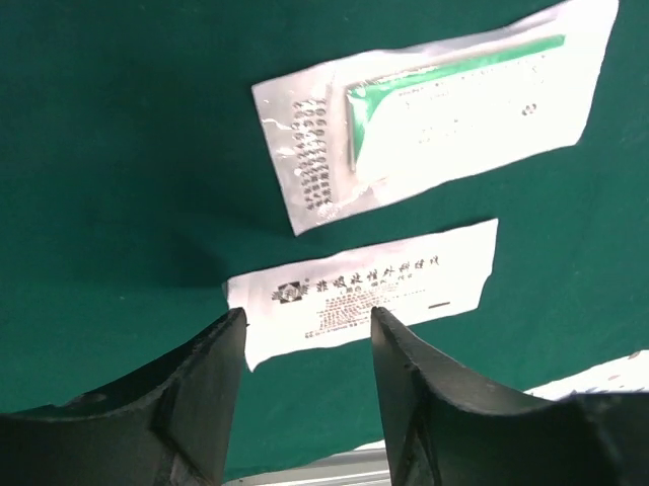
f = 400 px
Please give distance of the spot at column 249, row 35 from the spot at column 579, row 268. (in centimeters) 23.2 cm.
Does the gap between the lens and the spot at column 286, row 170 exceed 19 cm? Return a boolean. False
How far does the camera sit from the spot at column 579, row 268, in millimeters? 242 mm.
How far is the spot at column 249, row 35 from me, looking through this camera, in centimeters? 10.7 cm.
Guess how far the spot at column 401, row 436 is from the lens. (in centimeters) 9.3 cm.
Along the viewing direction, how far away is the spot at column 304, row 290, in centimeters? 17.4 cm.
